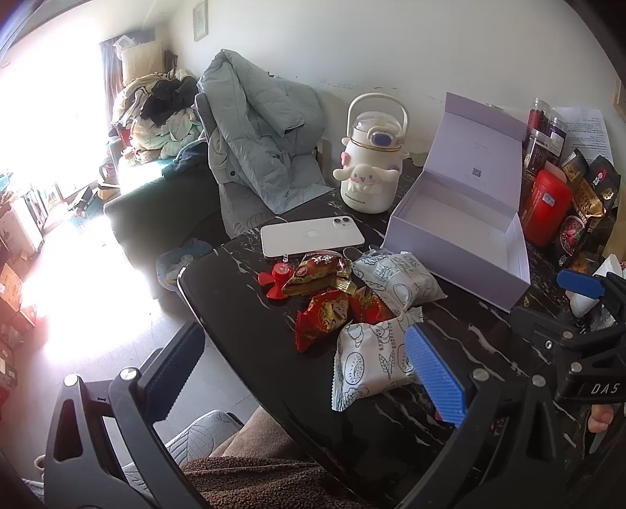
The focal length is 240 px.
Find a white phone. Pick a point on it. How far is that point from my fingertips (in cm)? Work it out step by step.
Where the fingertips would meet: pixel (305, 313), depth ≈ 13.1 cm
White phone: pixel (296, 237), depth ≈ 34.6 cm
Forward = object depth - fingertip depth = 34.6 - 13.1 = 21.5 cm
Right of the fingertips ≈ -1.3 cm
Down from the fingertips ≈ -5.3 cm
Distance = √(forward² + right² + down²) = √(21.5² + (-1.3)² + (-5.3)²) = 22.2 cm
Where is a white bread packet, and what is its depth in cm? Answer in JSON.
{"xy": [398, 278], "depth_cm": 23.2}
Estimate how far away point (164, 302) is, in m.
1.134
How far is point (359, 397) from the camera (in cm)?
18.0
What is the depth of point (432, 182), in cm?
43.5
